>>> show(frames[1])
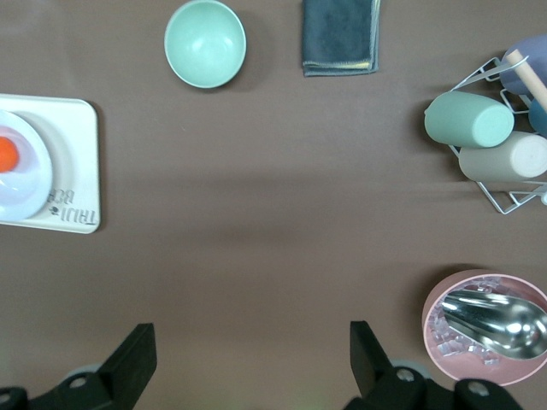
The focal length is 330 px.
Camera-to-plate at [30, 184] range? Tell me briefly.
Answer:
About 67.9 cm from the camera.
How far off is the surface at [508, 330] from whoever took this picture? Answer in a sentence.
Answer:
It's 52.1 cm away.
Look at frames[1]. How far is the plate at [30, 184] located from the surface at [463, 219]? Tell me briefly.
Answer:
Somewhere around 84.9 cm.
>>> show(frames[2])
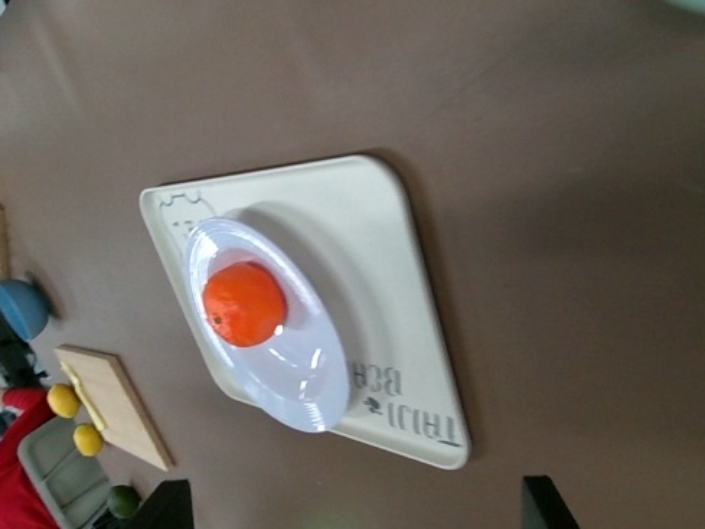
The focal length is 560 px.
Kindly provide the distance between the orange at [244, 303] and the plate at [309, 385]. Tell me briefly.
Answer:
Just about 11.7 cm.
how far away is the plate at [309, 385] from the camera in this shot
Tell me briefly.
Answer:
Close to 55.2 cm.
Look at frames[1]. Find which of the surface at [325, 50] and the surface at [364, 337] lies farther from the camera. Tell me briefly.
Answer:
Farther: the surface at [325, 50]
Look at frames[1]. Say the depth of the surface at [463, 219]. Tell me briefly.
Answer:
Estimated at 58.0 cm.
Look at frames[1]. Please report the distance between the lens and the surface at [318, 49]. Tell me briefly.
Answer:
Maybe 54.6 cm.
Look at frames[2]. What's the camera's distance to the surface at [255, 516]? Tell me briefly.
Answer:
Roughly 86.2 cm.
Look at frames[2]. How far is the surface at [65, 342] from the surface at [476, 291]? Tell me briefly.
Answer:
108.3 cm
